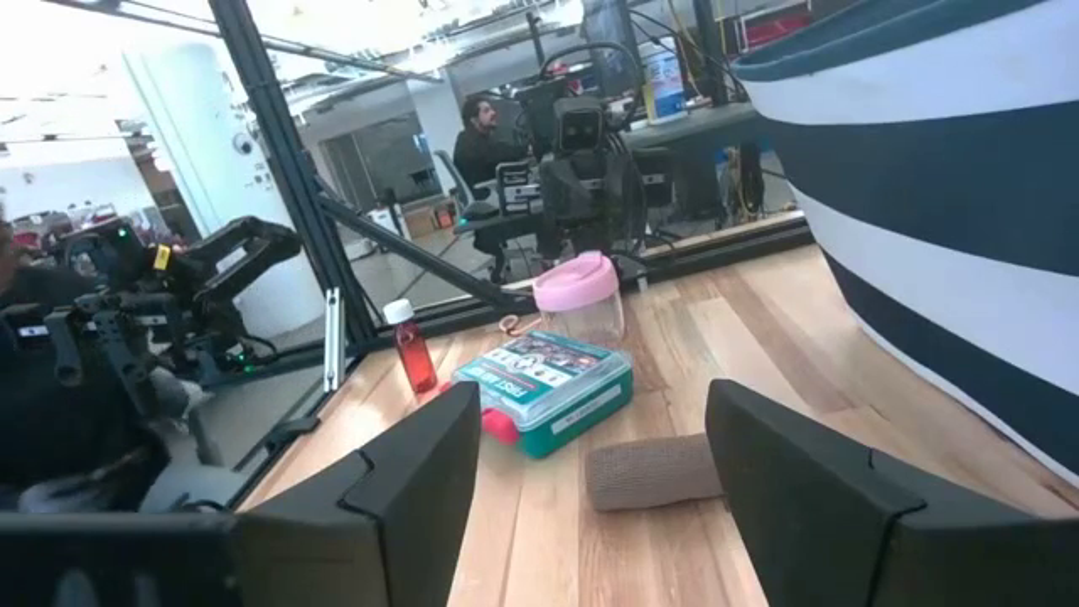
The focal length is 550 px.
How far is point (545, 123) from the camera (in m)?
0.610
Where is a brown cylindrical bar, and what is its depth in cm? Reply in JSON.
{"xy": [654, 469], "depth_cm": 34.4}
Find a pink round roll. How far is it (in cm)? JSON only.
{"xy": [579, 290], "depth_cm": 56.1}
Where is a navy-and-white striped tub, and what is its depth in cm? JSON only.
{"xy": [944, 220], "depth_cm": 23.4}
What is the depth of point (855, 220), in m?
0.321
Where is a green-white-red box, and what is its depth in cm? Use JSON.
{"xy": [543, 392], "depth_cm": 44.5}
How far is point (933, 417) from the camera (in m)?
0.360
